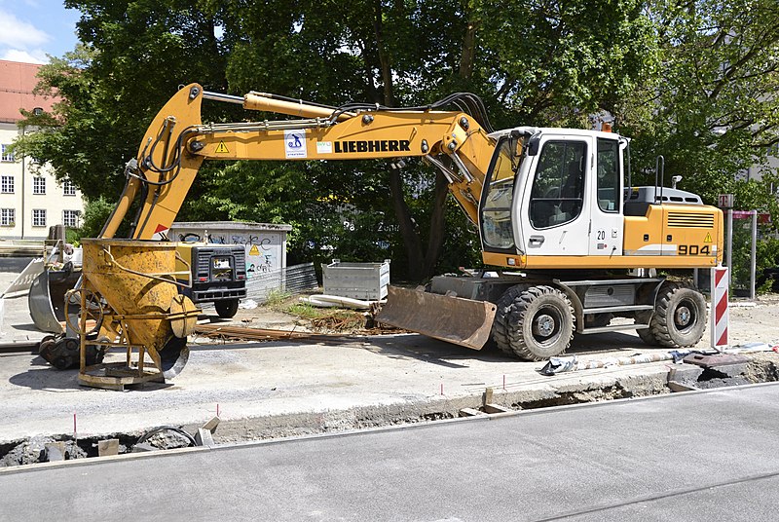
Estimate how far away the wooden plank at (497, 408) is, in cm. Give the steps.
Edge pixels: (483, 410), (509, 409)
Real span ≈ 28.3 cm
Apparent span = √((509 - 483)² + (410 - 409)²) = 26 px
Focal length ≈ 720 px
Distance = focal length × real span / apparent span = 720 × 28.3 / 26 = 783.7 cm
